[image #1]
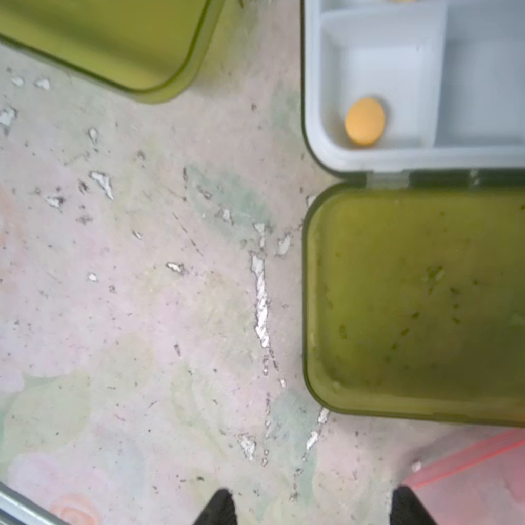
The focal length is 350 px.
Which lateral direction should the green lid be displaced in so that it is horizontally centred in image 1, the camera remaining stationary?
left
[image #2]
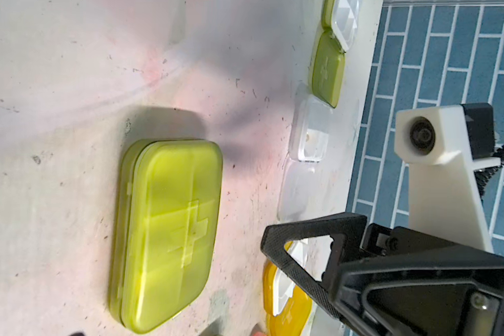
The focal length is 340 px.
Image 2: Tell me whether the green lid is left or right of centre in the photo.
left
